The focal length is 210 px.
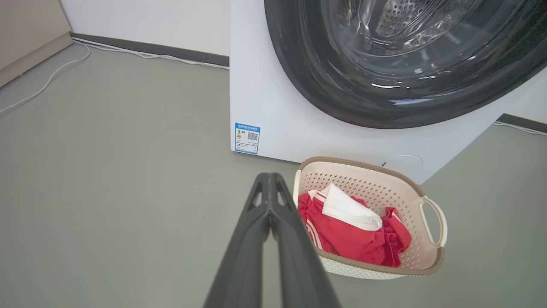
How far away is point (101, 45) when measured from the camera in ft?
3.209

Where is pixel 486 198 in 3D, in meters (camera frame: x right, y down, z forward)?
(0.822, 0.137, 0.757)

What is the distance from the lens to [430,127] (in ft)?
1.642

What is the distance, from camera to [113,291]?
393 mm

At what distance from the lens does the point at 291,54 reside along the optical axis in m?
0.404

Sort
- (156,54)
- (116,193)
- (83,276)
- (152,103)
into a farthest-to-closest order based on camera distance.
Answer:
(156,54) > (152,103) > (116,193) > (83,276)

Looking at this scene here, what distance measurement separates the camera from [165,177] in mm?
582

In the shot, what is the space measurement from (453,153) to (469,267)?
33.3 centimetres

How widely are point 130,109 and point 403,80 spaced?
84.3cm

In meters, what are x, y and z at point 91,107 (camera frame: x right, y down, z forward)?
(-0.638, -0.196, 0.711)

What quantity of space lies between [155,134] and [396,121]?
0.697m

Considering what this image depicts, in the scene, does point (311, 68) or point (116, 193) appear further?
point (116, 193)

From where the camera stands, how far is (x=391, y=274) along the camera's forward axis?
380 millimetres

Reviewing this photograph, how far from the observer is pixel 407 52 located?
0.413m

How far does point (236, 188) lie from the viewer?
596mm

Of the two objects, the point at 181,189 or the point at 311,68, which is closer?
the point at 311,68

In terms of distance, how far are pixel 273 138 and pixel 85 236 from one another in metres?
0.504

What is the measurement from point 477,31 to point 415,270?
17.76 inches

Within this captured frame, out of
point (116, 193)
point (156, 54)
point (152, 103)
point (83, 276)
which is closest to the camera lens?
point (83, 276)

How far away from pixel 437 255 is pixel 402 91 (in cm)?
33.7

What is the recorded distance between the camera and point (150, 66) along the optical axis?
0.936 m

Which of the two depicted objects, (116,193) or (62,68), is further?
(62,68)

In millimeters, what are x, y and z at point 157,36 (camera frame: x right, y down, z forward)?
(-560, -617, 993)
